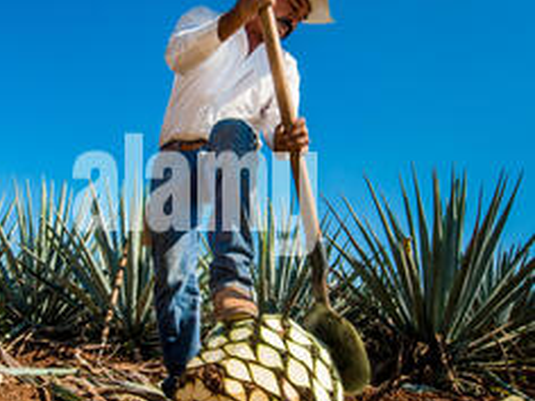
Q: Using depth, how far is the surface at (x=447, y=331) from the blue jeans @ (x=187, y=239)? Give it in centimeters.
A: 130.1 cm
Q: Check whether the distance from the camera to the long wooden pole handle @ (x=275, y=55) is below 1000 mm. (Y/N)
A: N
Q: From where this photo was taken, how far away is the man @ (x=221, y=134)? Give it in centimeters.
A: 259.0 cm
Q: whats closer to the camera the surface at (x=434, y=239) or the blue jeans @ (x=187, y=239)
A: The blue jeans @ (x=187, y=239)
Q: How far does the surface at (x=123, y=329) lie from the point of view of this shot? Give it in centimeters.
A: 398.8 cm
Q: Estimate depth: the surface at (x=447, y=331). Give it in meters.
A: 3.153 m
